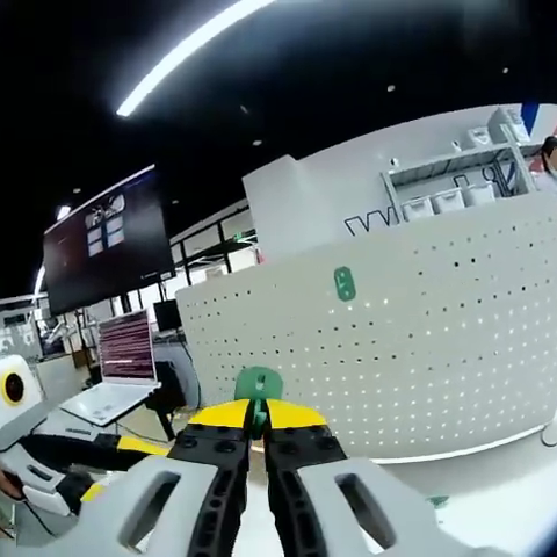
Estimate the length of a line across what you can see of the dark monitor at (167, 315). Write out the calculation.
Real span ≈ 34.5 cm
Edge pixels: (164, 302), (171, 330)
Span in pixels = √((171 - 164)² + (330 - 302)²) = 29 px
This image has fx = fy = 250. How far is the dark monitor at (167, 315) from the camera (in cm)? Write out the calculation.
Depth = focal length × real span / span in pixels = 250 × 34.5 / 29 = 297.4 cm
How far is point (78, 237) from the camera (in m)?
0.664
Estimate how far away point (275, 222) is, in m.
2.909
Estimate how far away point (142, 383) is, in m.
0.681
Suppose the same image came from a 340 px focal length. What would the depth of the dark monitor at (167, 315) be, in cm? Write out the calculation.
Depth = focal length × real span / span in pixels = 340 × 34.5 / 29 = 404.5 cm
